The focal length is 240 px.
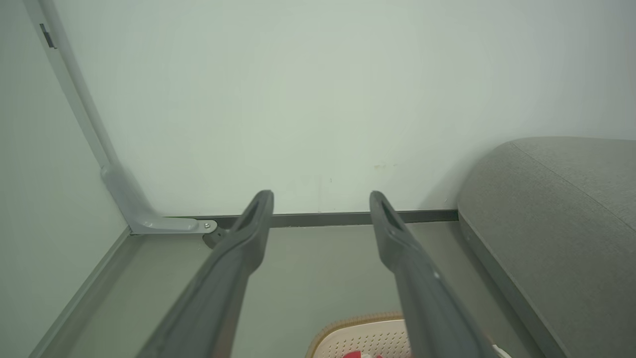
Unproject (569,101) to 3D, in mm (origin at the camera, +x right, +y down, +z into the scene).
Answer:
(604, -215, 550)

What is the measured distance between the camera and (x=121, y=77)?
0.44 meters

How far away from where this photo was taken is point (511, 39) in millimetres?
462

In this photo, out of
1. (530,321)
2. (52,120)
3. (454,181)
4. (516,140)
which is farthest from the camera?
(454,181)

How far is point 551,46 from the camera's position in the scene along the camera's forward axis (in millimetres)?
474

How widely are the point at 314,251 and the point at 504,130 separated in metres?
0.57

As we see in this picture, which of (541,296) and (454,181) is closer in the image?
(541,296)

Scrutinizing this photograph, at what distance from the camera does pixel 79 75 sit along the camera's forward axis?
426 mm

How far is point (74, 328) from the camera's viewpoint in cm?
42.0

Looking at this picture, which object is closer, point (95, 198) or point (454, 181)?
point (95, 198)

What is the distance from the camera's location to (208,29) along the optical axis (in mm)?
413

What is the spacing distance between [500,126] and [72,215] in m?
0.94

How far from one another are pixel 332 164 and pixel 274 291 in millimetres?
330

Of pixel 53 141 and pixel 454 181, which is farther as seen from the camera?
pixel 454 181

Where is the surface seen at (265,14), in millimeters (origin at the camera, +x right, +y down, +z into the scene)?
(-92, -305, 408)

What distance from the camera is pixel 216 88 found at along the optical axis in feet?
1.55

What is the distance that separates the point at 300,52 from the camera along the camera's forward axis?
44.9cm

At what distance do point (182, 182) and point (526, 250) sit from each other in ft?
2.50

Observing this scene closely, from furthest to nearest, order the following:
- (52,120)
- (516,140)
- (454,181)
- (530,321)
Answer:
(454,181) > (516,140) > (530,321) > (52,120)

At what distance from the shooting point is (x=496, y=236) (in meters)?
0.52

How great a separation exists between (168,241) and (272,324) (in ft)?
1.20

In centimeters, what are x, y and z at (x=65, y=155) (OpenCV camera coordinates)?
(-45.7, -6.3, 41.1)

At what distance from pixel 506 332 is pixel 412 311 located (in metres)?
0.63
